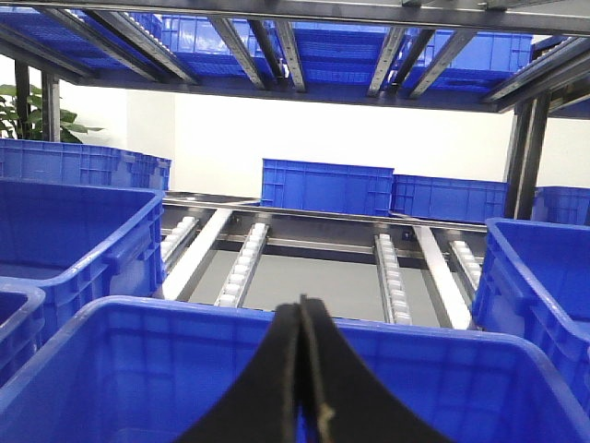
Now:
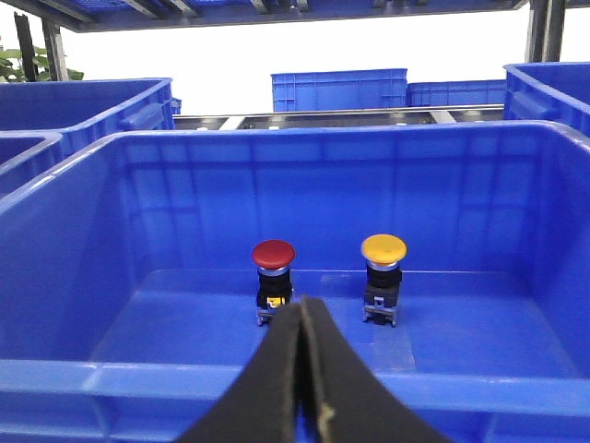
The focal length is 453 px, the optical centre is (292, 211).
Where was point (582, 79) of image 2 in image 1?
[558, 241]
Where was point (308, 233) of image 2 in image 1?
hidden
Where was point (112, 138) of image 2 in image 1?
[95, 308]
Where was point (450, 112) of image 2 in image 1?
[432, 229]
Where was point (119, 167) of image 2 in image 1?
[98, 335]
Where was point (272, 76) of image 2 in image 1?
[263, 160]
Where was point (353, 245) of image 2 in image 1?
hidden
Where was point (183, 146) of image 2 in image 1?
[167, 318]
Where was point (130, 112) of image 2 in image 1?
[118, 243]
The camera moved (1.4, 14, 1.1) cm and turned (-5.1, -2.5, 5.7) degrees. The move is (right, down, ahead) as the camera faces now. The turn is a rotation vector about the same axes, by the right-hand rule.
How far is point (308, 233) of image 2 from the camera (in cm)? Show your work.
Same point in image 1: hidden, so can't triangulate
Estimated depth ≈ 47.9 cm
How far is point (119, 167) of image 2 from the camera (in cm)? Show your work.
Same point in image 1: (98, 335)
Lens distortion: small
Without the rotation = (98, 335) rotated by (5.1, 2.5, -5.7) degrees = (136, 308)
Parallax in y = 308 - 167 = 141 px
Pixels from centre = 308 - 211 = 97 px
Depth = (focal length * move down - pixels from centre * move ahead) / parallax = (453 * 14 - 97 * 1.1) / 141 = (6342 - 106.7) / 141 = 6235.3 / 141 = 44.2 cm
